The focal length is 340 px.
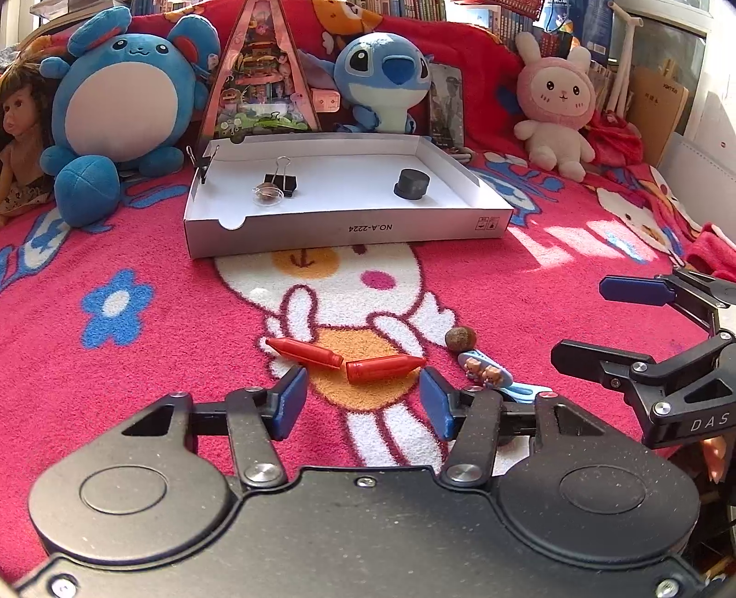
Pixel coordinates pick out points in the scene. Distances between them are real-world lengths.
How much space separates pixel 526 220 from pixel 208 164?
36.5cm

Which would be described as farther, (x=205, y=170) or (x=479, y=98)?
(x=479, y=98)

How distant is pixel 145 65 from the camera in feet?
0.897

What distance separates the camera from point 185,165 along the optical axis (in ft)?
1.289

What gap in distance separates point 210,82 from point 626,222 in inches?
26.15

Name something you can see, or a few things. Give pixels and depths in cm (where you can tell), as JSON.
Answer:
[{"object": "doll", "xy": [21, 138]}, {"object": "white cardboard tray", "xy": [350, 228], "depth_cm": 27.2}, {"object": "black binder clip", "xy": [281, 181], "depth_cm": 33.8}, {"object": "brown nut", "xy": [460, 338], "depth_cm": 20.5}, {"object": "triangular display house", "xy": [260, 83], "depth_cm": 37.8}, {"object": "black cap", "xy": [411, 184], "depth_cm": 35.7}]

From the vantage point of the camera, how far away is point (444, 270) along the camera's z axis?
11.08 inches

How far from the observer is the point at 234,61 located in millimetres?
338

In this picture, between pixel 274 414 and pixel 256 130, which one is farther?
pixel 256 130

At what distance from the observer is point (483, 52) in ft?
1.635

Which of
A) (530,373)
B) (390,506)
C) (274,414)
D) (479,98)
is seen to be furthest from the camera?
(479,98)

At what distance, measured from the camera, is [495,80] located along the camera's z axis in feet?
1.809

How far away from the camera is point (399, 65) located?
392 mm

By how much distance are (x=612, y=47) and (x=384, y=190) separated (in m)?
0.781

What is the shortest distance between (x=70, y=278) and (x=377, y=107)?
17.10 inches

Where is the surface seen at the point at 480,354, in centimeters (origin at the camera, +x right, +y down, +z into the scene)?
(7.3, 4.2, 20.7)

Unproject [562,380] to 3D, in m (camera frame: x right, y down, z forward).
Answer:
(0.137, 0.063, 0.206)

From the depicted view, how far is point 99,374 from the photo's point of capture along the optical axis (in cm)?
15.8
